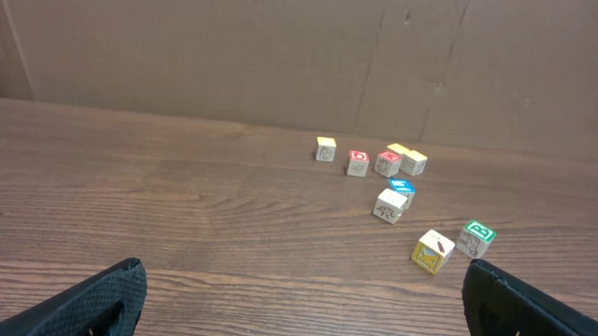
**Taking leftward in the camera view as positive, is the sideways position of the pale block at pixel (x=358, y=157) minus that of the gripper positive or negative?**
negative

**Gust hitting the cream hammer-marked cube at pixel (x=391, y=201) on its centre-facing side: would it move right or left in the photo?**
right

